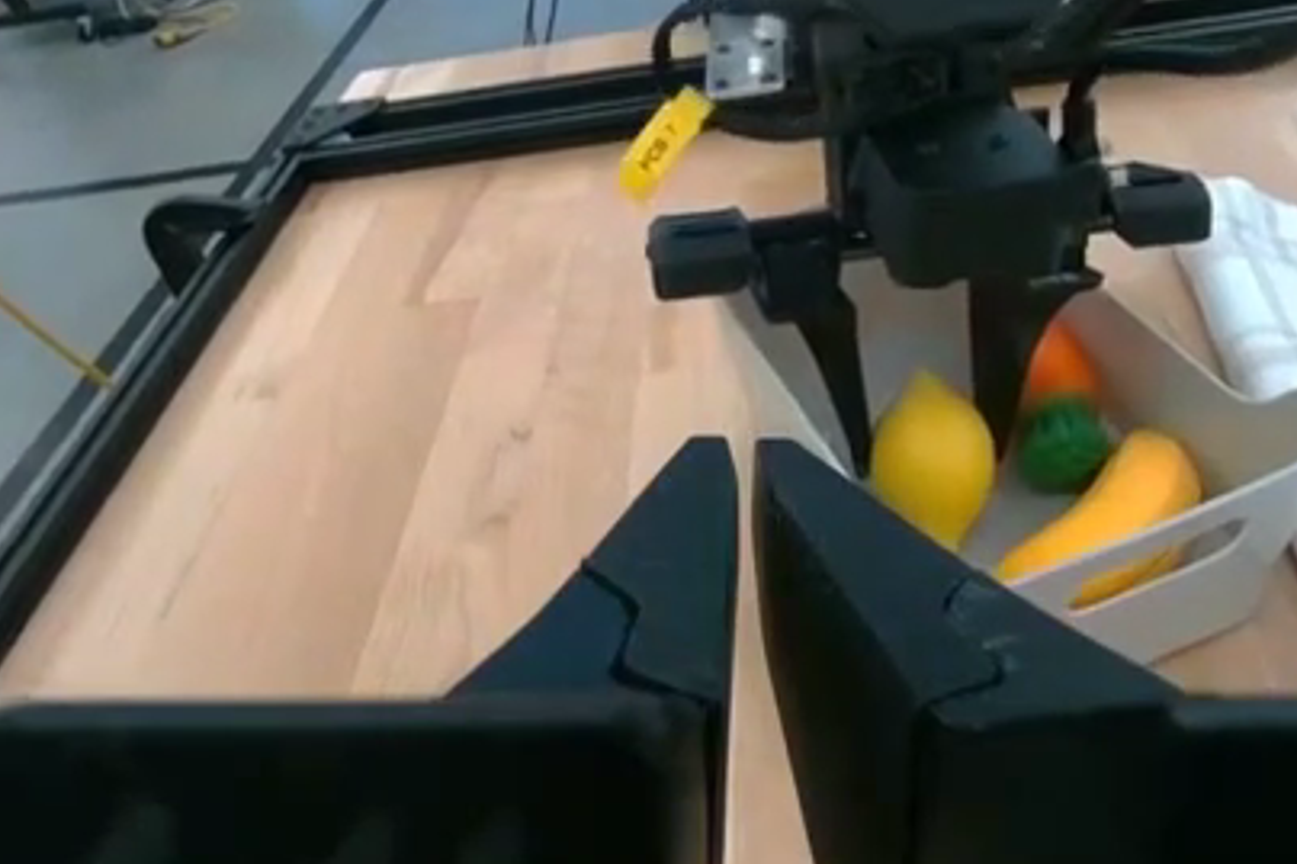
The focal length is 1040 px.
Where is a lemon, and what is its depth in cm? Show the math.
Location: (935, 444)
Endpoints: (880, 421), (987, 493)
Apparent size = √((987 - 880)² + (493 - 421)²) = 129 px
True size ≈ 4.3 cm
Distance from the camera = focal length · true size / apparent size = 1040 · 4.3 / 129 = 34.7 cm
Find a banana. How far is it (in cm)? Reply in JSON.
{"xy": [1141, 493], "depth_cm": 33.8}
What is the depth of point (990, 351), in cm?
36.5
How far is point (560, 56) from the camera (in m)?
0.78
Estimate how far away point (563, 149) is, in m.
0.68
